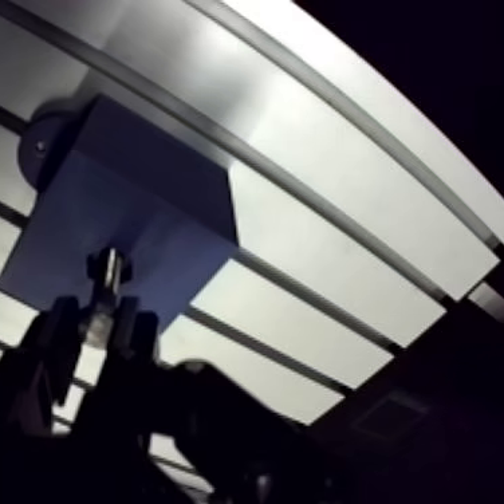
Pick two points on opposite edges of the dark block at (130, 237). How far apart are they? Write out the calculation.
Real size ≈ 7.3 cm
Endpoints: (46, 188), (207, 282)
Apparent size = √((207 - 46)² + (282 - 188)²) = 186 px
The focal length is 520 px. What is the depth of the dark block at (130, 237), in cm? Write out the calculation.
Depth = focal length · real size / apparent size = 520 · 7.3 / 186 = 20.4 cm
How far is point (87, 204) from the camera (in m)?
0.187
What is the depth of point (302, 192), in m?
0.271
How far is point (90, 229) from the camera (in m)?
0.193
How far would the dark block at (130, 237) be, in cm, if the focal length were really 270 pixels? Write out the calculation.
Depth = focal length · real size / apparent size = 270 · 7.3 / 186 = 10.6 cm
